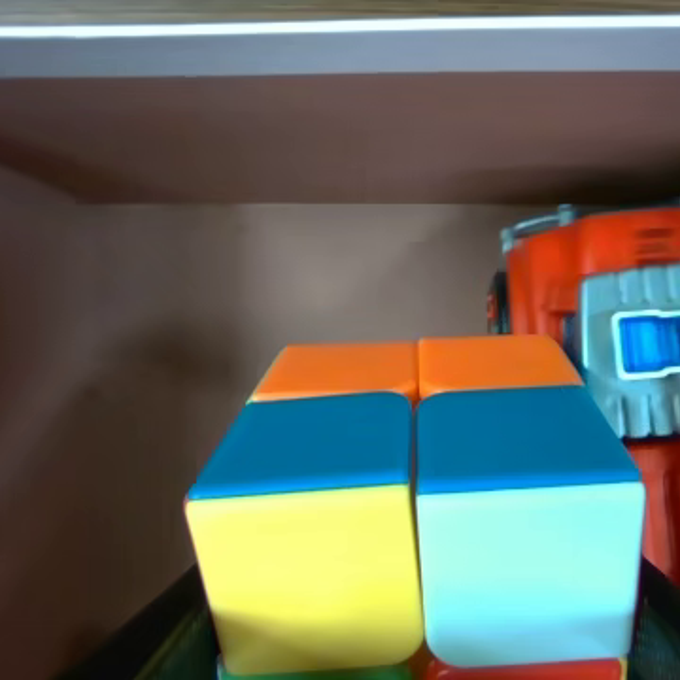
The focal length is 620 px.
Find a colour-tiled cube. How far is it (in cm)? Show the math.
Position in the image: (527, 475)
Opposite edges: (418, 528), (641, 523)
Apparent size = sqrt((641 - 418)^2 + (528 - 523)^2) = 223 px
Actual size ≈ 2.4 cm
Depth = focal length * actual size / apparent size = 620 * 2.4 / 223 = 6.7 cm
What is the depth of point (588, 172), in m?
0.145
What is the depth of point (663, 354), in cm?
10.8
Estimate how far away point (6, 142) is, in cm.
12.6
